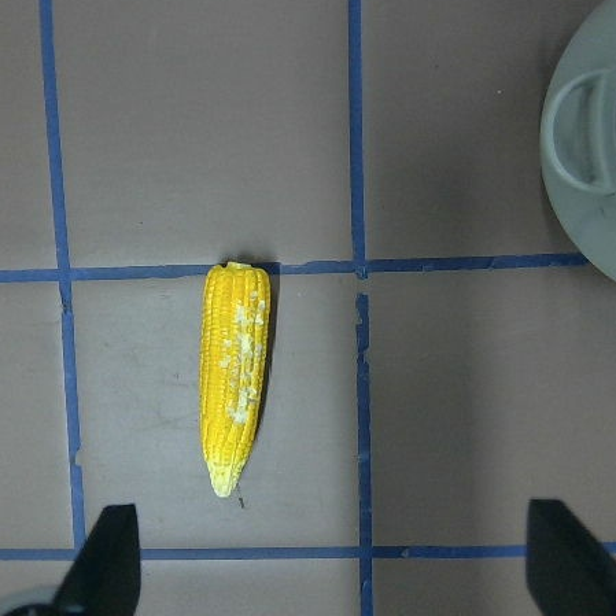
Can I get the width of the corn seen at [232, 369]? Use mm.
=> About 49 millimeters.
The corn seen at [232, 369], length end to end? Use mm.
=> It measures roughly 184 millimeters.
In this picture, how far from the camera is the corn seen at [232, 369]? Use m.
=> Roughly 0.467 meters from the viewpoint.
